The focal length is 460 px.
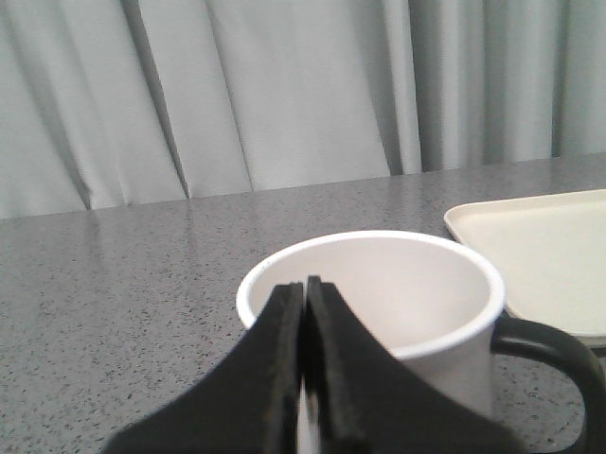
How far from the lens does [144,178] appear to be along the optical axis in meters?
0.630

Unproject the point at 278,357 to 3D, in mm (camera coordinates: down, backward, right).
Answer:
(26, -80, -4)

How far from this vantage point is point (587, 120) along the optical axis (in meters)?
0.638

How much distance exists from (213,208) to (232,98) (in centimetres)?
15.0

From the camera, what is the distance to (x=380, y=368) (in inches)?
2.99

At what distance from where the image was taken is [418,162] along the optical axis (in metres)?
0.643

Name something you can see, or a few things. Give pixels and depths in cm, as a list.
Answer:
- white mug [406, 293]: 20.9 cm
- plate [539, 247]: 36.8 cm

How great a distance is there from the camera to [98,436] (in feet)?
0.774

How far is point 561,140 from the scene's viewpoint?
2.170 ft

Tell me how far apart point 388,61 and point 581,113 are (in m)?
0.278

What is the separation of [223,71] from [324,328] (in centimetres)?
56.0

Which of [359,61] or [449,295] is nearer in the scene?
[449,295]

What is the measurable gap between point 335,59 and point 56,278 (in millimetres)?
396

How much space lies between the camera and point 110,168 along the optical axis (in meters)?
0.633

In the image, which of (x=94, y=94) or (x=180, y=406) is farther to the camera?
(x=94, y=94)

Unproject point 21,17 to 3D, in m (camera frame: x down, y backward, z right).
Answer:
(-0.233, -0.577, -0.348)

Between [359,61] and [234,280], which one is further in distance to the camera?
[359,61]

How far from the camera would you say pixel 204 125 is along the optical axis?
23.57 inches
